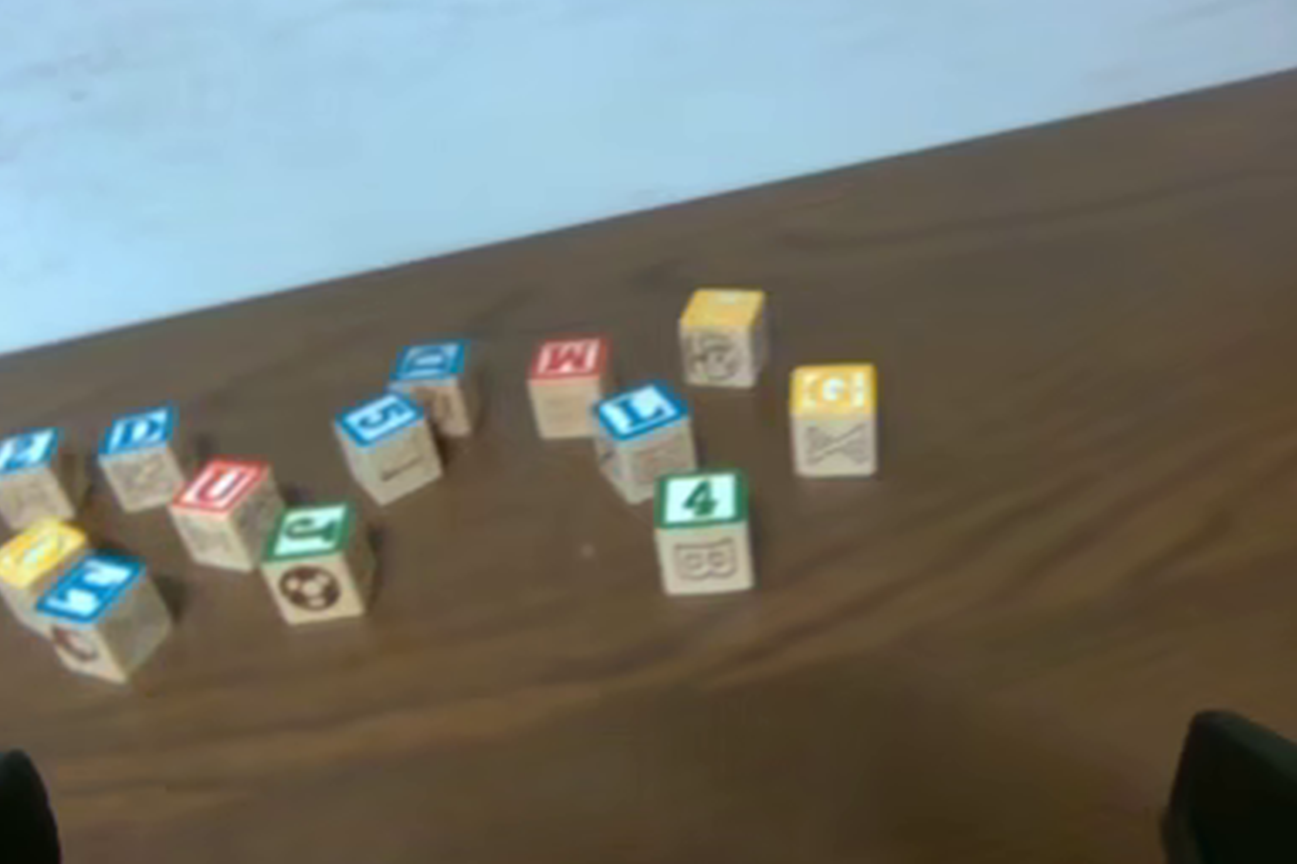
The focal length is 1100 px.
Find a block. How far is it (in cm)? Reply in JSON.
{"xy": [702, 506], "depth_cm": 36.6}
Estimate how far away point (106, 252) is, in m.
0.600
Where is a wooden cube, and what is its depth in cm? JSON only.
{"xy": [316, 564], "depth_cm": 38.2}
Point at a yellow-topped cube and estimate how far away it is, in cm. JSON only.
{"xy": [723, 320], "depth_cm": 46.1}
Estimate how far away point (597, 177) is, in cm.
61.6
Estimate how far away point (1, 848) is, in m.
0.084
